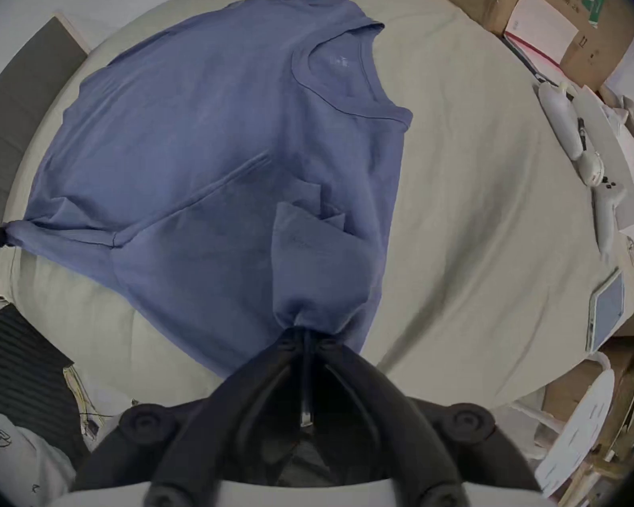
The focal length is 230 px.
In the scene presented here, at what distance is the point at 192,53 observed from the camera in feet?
0.526

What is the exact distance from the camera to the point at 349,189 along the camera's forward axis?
0.478ft

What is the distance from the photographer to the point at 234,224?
0.492ft

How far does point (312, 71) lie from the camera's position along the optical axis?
15.8 cm

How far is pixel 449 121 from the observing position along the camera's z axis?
0.546 feet

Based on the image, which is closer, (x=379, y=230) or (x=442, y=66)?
(x=379, y=230)

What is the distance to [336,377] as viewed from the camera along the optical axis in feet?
0.246

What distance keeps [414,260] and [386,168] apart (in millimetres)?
67

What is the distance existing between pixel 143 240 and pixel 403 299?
195 millimetres

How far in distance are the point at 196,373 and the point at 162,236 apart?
0.107 metres

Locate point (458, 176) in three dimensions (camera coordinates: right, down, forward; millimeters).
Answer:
(116, -60, 156)

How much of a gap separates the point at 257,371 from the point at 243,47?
276 mm

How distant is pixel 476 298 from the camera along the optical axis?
0.139m

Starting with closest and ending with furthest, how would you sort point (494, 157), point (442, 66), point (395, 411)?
point (395, 411) → point (494, 157) → point (442, 66)

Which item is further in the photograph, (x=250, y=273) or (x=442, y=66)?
(x=442, y=66)

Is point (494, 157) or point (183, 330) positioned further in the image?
point (494, 157)

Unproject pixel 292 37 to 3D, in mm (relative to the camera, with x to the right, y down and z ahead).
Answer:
(-21, -223, 162)

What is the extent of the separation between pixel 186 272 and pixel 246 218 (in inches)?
2.31

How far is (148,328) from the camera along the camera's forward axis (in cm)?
14.6

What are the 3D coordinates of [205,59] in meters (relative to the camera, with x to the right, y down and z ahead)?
(-0.116, -0.204, 0.160)

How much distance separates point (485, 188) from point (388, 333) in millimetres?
142

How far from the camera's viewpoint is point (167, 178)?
0.153 meters

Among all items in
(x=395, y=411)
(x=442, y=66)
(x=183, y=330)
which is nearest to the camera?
(x=395, y=411)
